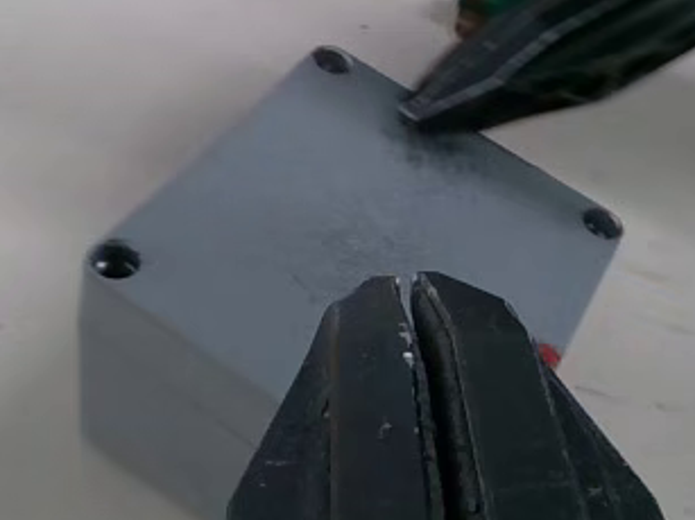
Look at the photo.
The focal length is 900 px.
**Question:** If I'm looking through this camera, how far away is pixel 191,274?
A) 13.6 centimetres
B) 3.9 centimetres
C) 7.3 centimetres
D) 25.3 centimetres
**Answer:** A

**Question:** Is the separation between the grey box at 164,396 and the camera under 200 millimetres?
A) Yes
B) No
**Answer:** A

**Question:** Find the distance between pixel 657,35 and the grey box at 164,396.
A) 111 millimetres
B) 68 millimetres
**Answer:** A

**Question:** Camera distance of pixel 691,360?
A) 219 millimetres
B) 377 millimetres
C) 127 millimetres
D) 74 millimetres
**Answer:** A

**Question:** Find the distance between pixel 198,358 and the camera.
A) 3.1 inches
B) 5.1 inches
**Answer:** B

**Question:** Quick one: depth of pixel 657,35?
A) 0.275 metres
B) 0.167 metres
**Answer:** B

